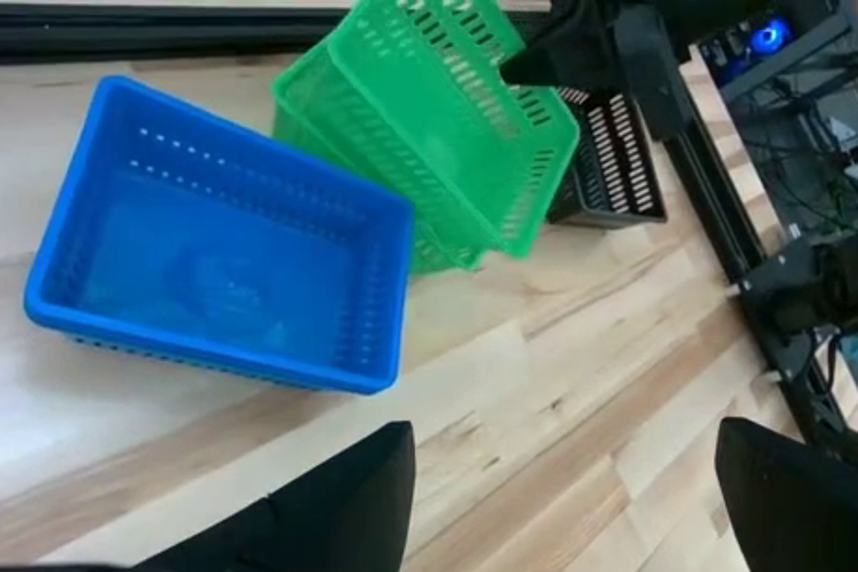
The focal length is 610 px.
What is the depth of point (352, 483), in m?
0.079
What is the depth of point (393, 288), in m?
0.321
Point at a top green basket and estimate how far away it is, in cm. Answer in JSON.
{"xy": [389, 85], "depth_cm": 39.6}
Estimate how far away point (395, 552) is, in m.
0.093
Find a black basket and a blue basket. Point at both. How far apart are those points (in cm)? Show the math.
Black basket: at (606, 171), depth ≈ 58.4 cm
Blue basket: at (225, 255), depth ≈ 33.1 cm
Gap across the image ≈ 27.5 cm
Depth gap = 58.4 - 33.1 = 25.3 cm
Straight-line distance = √(gap across the image² + depth gap²) = √(27.5² + 25.3²) = 37.4 cm
